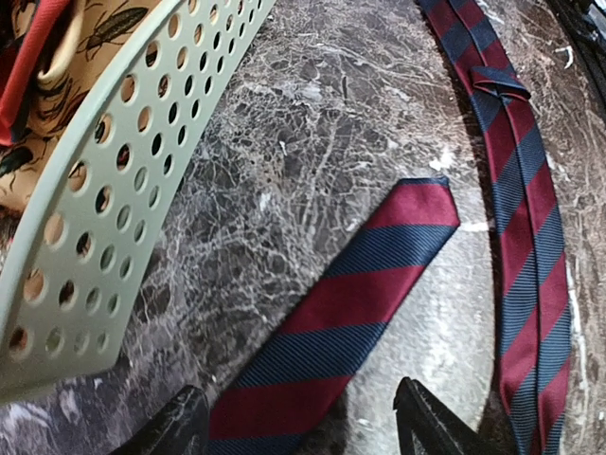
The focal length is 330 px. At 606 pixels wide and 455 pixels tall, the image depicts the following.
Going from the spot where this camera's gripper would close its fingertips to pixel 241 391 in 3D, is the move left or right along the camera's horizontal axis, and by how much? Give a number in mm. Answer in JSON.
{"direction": "left", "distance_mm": 23}

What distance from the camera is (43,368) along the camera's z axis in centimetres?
6.5

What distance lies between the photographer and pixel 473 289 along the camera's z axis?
134mm

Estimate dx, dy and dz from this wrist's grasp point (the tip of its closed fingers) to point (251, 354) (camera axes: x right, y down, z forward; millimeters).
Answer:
(-20, -3, 32)

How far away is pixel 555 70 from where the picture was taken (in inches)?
7.47

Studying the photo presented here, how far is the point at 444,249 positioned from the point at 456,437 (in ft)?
0.318

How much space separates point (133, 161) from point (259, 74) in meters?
0.104

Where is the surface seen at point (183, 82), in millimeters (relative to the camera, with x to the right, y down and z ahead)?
(-43, -56, 112)

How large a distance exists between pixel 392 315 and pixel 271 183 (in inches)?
3.08

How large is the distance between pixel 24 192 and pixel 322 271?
0.133 metres

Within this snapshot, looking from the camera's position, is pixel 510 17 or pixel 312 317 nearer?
pixel 312 317

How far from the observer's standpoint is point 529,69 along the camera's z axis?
0.186m

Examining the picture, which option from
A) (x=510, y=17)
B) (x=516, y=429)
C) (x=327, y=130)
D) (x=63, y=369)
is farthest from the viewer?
(x=510, y=17)

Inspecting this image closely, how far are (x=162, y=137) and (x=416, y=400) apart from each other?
0.121 m

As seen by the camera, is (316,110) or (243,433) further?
(316,110)

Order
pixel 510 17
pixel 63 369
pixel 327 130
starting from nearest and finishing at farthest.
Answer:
1. pixel 63 369
2. pixel 327 130
3. pixel 510 17

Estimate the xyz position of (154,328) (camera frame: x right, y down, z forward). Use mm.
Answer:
(-60, 43, 126)

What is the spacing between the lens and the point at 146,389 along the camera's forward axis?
0.117 meters

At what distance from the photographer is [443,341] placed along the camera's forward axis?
12.6 cm

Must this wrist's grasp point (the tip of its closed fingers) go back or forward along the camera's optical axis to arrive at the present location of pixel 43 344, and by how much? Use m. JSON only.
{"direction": "back", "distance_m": 0.027}

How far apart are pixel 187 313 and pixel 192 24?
0.115 metres

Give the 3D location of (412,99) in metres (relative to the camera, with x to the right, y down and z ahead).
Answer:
(0.067, -0.074, 0.167)

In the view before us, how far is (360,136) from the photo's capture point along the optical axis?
0.158 m

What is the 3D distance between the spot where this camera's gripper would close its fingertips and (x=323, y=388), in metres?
0.025

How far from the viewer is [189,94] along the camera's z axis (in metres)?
0.122

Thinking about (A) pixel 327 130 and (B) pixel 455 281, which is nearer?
(B) pixel 455 281

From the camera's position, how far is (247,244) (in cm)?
13.9
